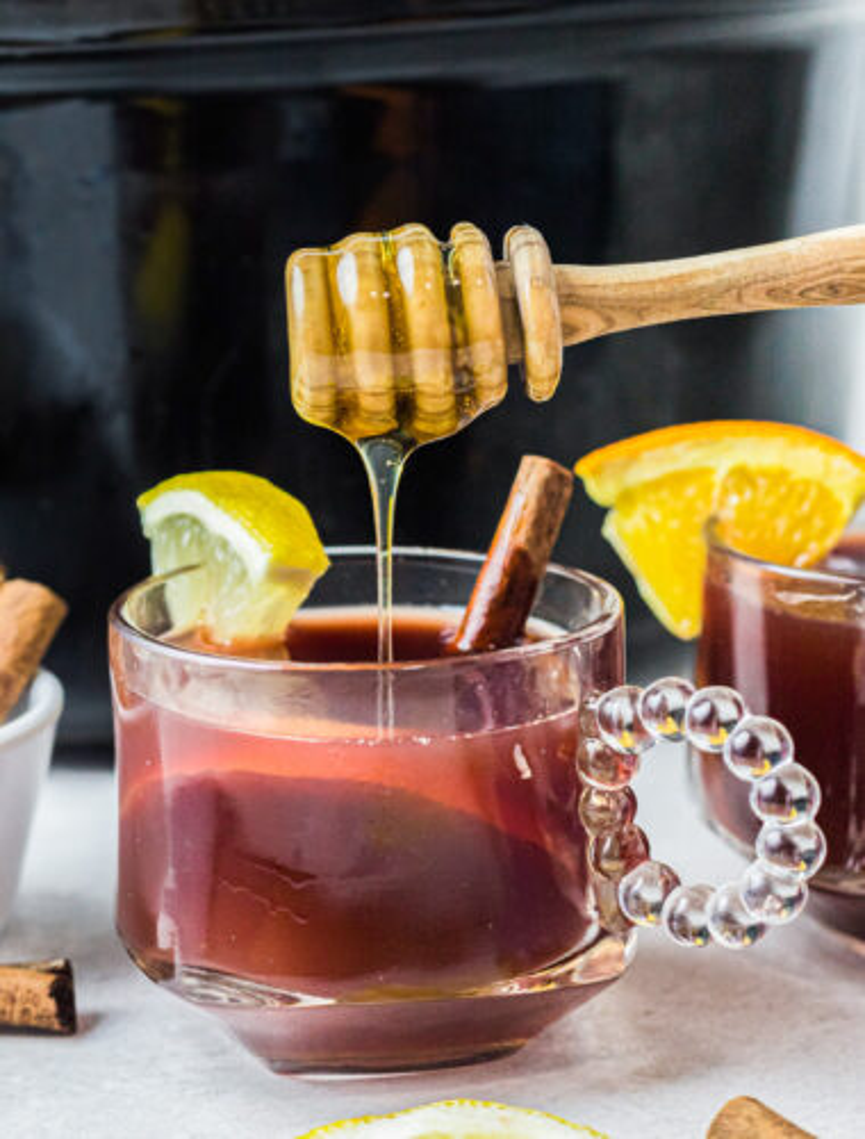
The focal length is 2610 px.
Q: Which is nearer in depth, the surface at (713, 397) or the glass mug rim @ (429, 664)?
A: The glass mug rim @ (429, 664)
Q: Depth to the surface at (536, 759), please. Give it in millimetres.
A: Around 408 millimetres
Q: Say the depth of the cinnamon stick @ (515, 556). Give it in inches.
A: Around 17.4 inches
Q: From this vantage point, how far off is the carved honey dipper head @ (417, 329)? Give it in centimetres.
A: Around 38.9 centimetres
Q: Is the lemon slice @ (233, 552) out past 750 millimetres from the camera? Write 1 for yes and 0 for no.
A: 0
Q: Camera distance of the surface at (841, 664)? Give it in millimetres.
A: Around 441 millimetres
